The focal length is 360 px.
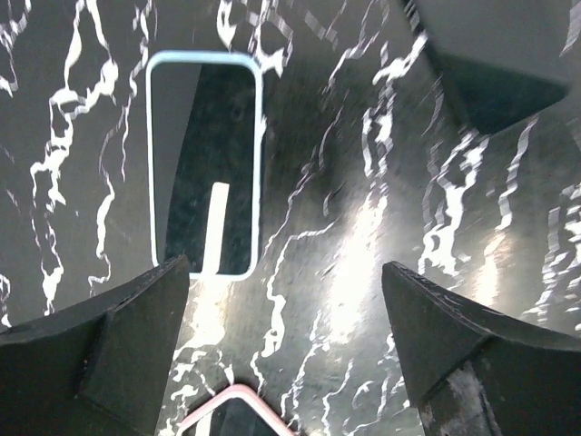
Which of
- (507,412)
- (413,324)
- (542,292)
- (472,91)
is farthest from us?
(542,292)

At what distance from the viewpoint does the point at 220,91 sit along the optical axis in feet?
0.756

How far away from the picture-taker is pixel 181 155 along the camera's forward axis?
0.788 ft

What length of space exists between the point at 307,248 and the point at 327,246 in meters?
0.015

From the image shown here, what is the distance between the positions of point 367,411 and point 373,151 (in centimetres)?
21.0

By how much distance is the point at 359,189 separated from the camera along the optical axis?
0.824 feet

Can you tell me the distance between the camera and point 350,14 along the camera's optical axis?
0.749 feet

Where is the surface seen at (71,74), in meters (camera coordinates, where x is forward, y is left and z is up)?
(0.241, 0.152, 0.101)

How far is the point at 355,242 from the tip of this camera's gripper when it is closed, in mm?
120

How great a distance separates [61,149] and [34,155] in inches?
0.85

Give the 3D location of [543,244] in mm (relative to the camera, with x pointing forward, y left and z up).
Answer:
(255, -183, -17)

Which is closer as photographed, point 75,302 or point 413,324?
point 413,324

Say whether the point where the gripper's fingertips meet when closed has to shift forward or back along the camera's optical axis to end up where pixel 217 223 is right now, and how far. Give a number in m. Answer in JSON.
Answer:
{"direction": "forward", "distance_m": 0.099}

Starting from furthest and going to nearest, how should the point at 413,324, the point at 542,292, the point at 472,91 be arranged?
the point at 542,292
the point at 472,91
the point at 413,324

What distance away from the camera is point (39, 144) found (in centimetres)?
25.2

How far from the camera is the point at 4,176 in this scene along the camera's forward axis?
0.258 meters

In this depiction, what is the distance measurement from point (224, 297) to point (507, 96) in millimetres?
245

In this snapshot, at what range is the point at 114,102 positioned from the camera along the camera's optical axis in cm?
24.4

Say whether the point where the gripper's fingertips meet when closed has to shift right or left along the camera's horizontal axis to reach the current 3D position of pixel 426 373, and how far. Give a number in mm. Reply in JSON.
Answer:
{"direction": "right", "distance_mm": 41}

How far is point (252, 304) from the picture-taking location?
0.893ft

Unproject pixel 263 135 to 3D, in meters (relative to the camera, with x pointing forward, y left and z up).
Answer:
(0.244, 0.019, 0.059)

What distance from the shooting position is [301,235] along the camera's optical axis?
0.851 feet

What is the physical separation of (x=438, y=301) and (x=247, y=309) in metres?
0.196

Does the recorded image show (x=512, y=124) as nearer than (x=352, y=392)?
Yes

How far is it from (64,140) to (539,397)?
29.4cm

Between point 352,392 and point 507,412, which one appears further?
point 352,392

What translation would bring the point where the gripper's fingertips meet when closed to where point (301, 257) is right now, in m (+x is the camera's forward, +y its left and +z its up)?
(0.114, -0.009, -0.007)
